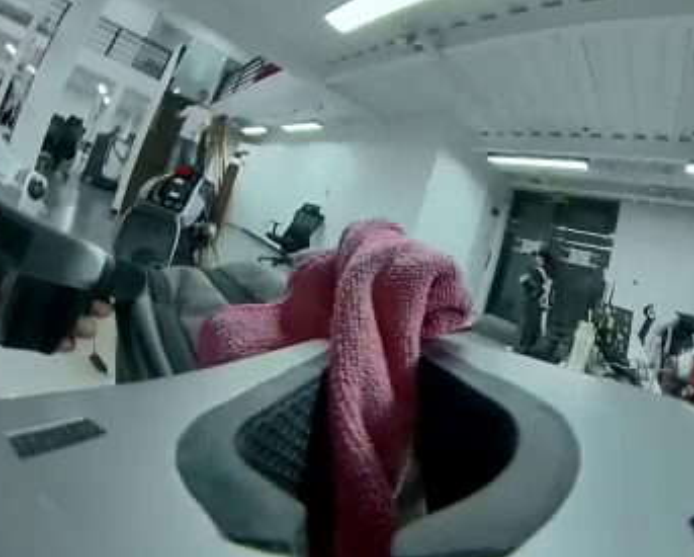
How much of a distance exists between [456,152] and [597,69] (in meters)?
2.106

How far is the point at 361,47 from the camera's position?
96.74 inches

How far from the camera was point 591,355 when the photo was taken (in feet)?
4.803

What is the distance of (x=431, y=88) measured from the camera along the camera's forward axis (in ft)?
9.289

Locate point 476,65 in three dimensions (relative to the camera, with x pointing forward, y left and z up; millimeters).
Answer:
(2153, -1167, 1875)

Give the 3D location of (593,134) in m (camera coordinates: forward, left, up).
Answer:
(2.521, -2.786, 1.456)

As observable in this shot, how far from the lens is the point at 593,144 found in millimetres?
2579

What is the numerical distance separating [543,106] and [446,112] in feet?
4.099

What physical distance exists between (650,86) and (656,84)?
0.064 metres

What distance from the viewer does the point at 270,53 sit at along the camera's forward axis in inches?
104.88

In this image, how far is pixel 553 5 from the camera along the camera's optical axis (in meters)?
1.138

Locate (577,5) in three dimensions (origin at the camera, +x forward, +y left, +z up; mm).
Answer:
(1025, -1381, 1542)

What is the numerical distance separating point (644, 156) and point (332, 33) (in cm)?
355.8

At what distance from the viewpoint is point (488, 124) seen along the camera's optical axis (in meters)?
3.297

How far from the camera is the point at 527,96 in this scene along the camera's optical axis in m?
2.328

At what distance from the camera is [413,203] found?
3553 millimetres
